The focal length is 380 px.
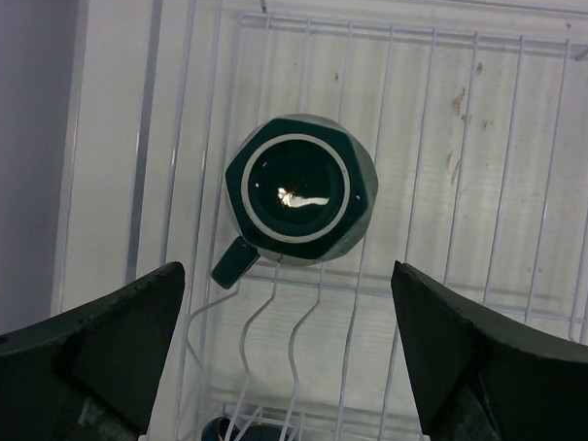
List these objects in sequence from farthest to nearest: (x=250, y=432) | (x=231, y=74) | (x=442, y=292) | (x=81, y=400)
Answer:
1. (x=231, y=74)
2. (x=250, y=432)
3. (x=442, y=292)
4. (x=81, y=400)

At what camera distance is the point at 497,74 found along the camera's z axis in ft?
0.912

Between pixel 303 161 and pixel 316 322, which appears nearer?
pixel 303 161

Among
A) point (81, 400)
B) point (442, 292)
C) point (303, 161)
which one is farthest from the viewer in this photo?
point (303, 161)

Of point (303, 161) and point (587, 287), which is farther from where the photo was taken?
point (587, 287)

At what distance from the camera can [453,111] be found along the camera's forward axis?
0.282 meters

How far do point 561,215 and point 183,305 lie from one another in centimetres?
30.3

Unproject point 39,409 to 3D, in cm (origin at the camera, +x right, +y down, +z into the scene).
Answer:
(-4.8, 3.5, 7.1)

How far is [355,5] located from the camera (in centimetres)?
28.5

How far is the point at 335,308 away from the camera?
0.978 feet

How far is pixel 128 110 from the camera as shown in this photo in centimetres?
30.6

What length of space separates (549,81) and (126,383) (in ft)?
1.074

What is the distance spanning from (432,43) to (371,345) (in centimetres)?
23.6

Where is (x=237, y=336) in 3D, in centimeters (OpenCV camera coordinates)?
(-4.5, 9.4, 30.7)

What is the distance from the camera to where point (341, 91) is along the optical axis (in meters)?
0.287

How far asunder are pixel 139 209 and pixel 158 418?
6.91 inches

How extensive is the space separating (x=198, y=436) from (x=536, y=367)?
0.321m

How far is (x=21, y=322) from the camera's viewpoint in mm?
318

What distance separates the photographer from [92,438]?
0.287 ft

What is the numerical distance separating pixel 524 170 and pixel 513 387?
10.25 inches

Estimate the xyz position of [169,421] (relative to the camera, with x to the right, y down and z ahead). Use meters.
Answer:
(-0.104, 0.168, 0.317)

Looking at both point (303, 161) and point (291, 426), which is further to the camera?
point (291, 426)

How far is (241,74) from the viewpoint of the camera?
0.295 metres
